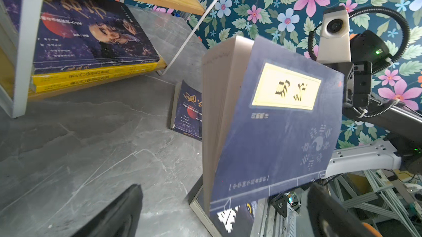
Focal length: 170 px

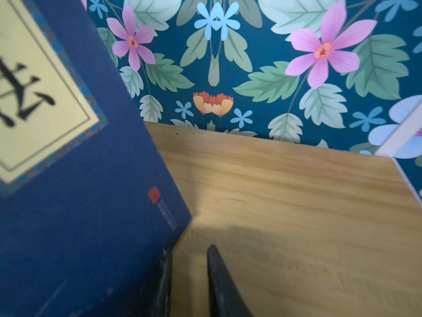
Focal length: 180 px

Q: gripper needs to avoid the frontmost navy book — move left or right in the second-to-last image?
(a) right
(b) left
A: (b)
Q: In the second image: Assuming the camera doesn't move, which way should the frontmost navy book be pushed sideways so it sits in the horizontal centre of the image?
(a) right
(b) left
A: (a)
